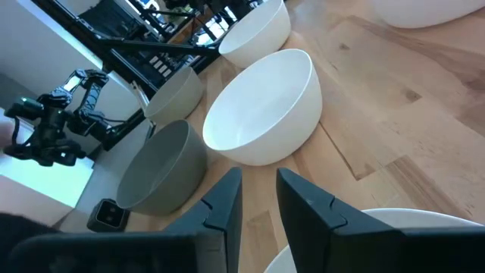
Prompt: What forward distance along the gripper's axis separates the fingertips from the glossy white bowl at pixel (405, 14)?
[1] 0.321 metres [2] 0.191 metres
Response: 2

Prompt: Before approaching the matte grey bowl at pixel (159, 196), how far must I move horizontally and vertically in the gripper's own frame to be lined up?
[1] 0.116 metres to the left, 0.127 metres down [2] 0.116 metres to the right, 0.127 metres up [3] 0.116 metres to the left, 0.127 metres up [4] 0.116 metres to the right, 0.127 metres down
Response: 1

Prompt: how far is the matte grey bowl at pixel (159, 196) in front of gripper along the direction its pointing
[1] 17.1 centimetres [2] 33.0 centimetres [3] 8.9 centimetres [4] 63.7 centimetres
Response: 1

